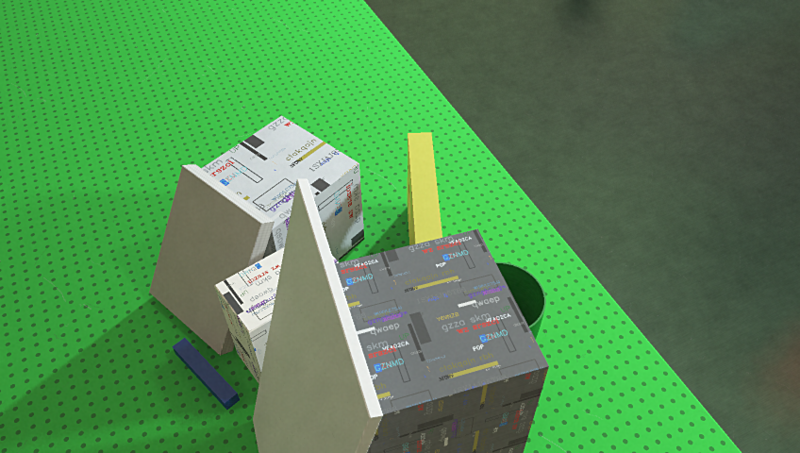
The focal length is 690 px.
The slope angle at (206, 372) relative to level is 0 deg.
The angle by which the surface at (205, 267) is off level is 57 deg.
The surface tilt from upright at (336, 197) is 0 deg.
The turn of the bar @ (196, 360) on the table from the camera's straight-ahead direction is 45 deg.
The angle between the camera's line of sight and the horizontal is 48 deg.
